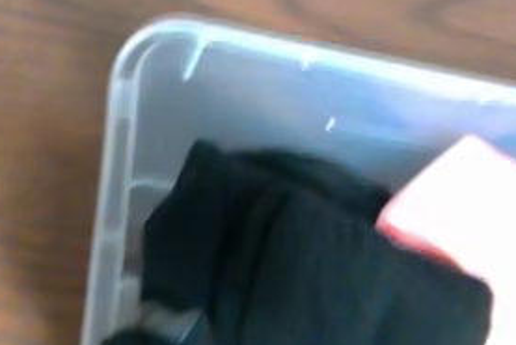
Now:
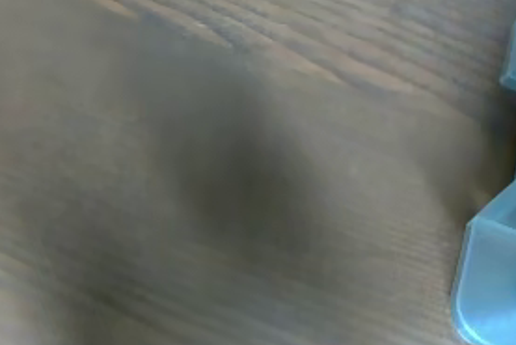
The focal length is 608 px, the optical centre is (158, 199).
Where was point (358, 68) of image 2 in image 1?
out of view
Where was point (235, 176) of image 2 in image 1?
out of view
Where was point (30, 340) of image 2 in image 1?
out of view
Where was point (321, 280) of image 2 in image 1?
out of view
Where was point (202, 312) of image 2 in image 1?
out of view
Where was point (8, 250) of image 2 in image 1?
out of view
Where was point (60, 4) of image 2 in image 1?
out of view
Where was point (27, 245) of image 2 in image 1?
out of view
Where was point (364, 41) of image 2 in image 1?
out of view
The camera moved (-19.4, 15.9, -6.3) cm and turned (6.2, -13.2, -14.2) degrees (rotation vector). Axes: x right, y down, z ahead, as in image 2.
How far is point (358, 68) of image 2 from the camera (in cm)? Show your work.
Match in image 1: out of view, so can't triangulate
Depth: about 37.6 cm
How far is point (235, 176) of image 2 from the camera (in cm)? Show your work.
Match in image 1: out of view, so can't triangulate
Depth: about 34.1 cm
